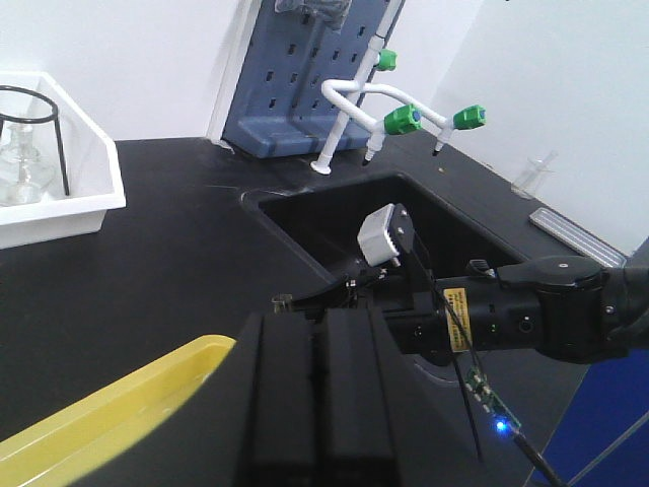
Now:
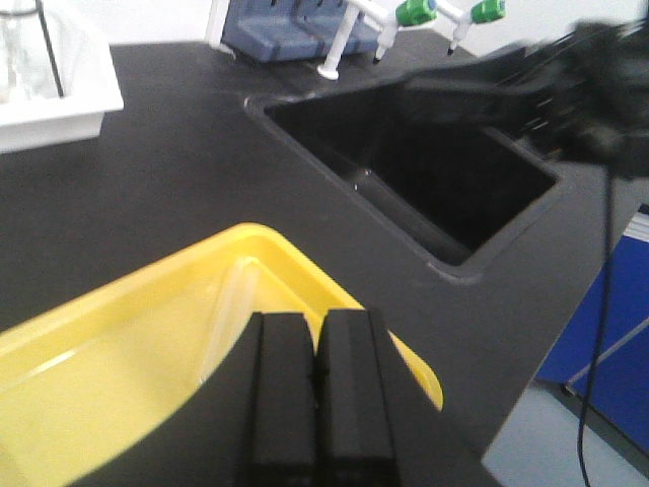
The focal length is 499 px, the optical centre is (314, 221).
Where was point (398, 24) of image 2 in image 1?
[385, 132]
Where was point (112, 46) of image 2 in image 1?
[118, 143]
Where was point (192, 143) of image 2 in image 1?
[187, 237]
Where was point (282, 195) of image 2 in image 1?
[272, 290]
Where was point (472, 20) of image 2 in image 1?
[454, 127]
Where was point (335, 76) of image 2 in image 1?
[327, 171]
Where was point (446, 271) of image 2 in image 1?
[433, 373]
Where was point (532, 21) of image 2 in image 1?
[513, 123]
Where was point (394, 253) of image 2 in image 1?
hidden
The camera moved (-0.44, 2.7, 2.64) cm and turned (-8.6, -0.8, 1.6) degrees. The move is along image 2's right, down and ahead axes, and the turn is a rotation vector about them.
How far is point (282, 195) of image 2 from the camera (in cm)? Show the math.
In image 1: (272, 290)
Lens distortion: small
With the camera's turn undone = (272, 290) rotated by (8.6, 0.8, -1.6) degrees = (280, 216)
Shift in y = 216 - 195 = 21 px
Pixels from centre = 216 - 221 = -5 px
Depth = (focal length * move down - pixels from centre * move ahead) / shift = (499 * 2.7 - (-5) * 2.64) / 21 = (1347.3 - (-13.2)) / 21 = 1360.5 / 21 = 64.8 cm
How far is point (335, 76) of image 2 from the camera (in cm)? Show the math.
In image 1: (327, 171)
Lens distortion: small
With the camera's turn undone = (327, 171) rotated by (8.6, 0.8, -1.6) degrees = (332, 93)
Shift in y = 93 - 76 = 17 px
Pixels from centre = 93 - 221 = -128 px
Depth = (focal length * move down - pixels from centre * move ahead) / shift = (499 * 2.7 - (-128) * 2.64) / 17 = (1347.3 - (-337.92)) / 17 = 1685.22 / 17 = 99.1 cm
